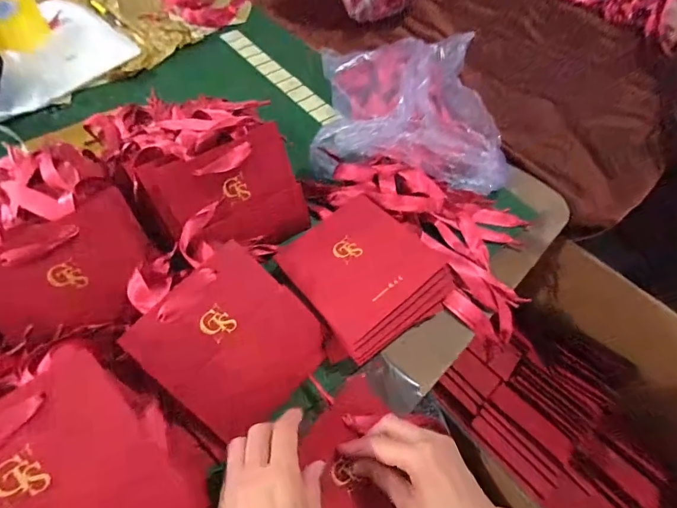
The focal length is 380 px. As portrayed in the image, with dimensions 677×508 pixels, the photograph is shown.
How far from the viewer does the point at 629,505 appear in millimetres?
596

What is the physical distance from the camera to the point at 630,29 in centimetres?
84.0

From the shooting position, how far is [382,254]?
1.447 feet

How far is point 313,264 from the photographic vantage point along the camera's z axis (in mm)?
431

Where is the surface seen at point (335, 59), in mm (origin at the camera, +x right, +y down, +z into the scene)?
(-4, -328, 646)

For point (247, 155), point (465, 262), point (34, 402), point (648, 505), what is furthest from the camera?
point (648, 505)

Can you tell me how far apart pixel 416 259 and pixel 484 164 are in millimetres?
158

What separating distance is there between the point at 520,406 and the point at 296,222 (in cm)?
50.8

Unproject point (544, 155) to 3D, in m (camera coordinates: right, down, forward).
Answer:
(0.339, -0.162, 0.631)

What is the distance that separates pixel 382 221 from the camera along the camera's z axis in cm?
45.9

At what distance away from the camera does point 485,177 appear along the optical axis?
0.48 m

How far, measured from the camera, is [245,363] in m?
0.37

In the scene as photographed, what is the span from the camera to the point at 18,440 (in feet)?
0.84

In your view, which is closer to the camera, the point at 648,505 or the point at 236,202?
the point at 236,202

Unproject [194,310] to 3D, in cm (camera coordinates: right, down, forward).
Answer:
(-13.6, 5.3, 36.1)

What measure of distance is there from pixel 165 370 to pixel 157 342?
0.084ft

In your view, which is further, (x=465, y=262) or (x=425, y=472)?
(x=465, y=262)

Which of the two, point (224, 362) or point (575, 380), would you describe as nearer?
point (224, 362)

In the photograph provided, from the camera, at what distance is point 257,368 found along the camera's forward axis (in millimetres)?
376

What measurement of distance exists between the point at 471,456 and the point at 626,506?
35.3 cm

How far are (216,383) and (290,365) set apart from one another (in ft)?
0.24

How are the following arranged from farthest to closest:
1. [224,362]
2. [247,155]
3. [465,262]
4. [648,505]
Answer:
1. [648,505]
2. [465,262]
3. [247,155]
4. [224,362]

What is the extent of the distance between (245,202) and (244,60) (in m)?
0.38
